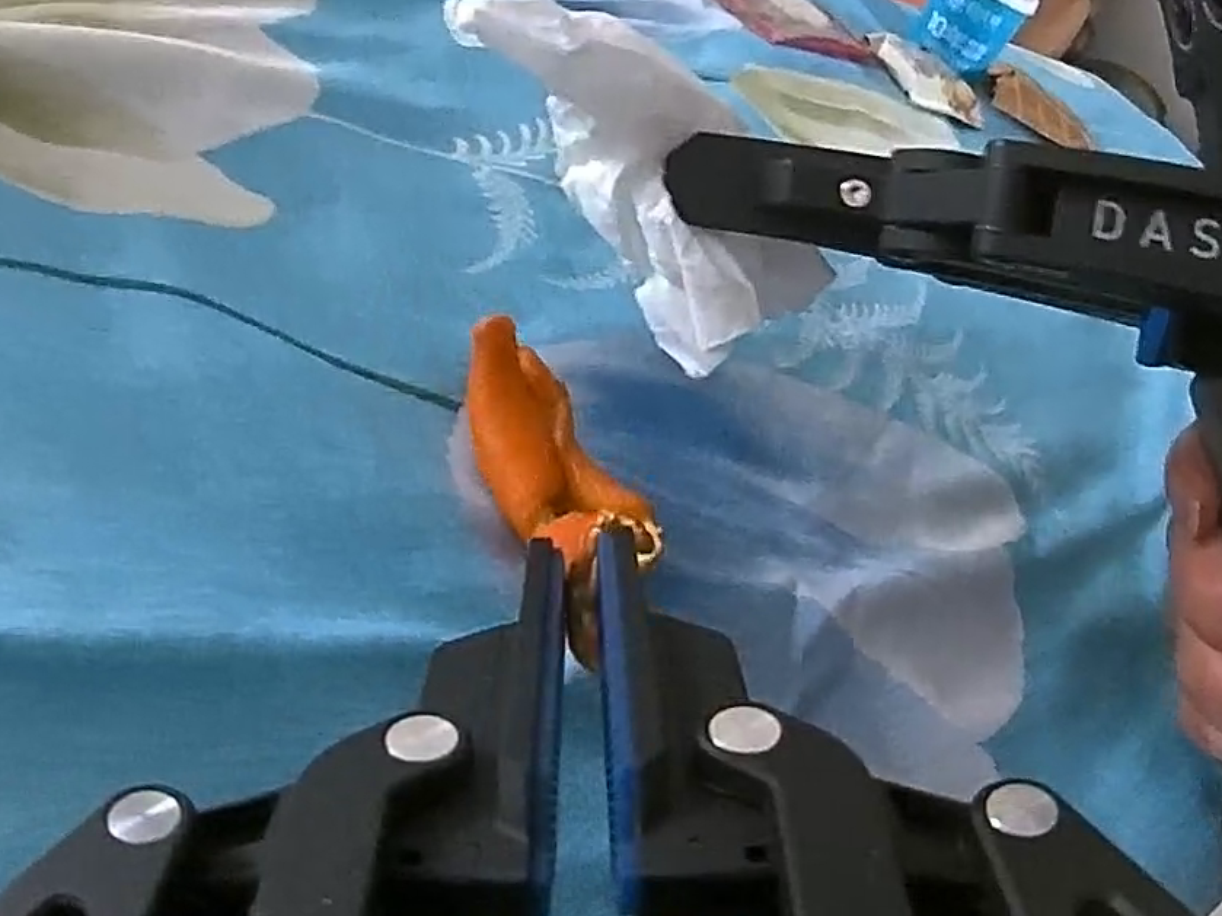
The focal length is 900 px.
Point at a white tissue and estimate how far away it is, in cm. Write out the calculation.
Position in the image: (622, 104)
Endpoints: (567, 195), (715, 97)
Apparent span = √((715 − 567)² + (195 − 97)²) = 178 px
Real span ≈ 3.5 cm
Depth = focal length × real span / apparent span = 900 × 3.5 / 178 = 17.7 cm
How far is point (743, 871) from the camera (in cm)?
6.5
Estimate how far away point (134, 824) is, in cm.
6.3
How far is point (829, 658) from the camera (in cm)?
16.1
